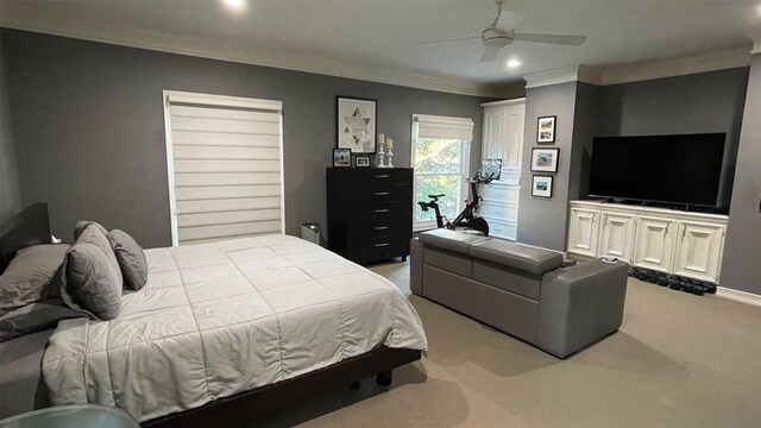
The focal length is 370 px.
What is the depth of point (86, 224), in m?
2.426
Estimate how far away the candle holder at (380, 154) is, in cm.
537.1
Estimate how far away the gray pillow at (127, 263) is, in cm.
224.8
